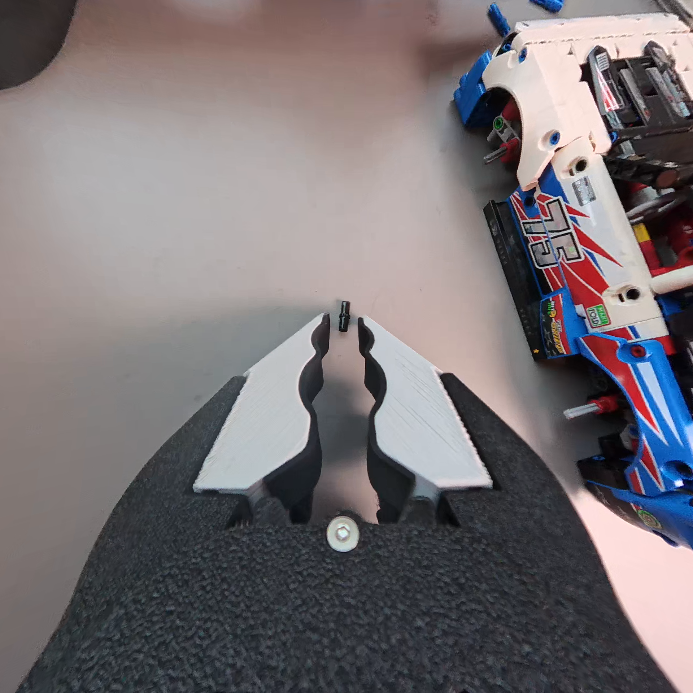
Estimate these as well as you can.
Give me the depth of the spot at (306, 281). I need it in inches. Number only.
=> 6.2
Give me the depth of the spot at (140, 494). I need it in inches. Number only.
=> 2.4
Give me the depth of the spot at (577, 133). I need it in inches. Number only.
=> 5.3
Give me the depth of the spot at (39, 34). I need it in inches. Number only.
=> 6.3
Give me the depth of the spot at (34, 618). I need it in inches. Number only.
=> 4.7
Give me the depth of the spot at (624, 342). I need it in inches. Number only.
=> 4.9
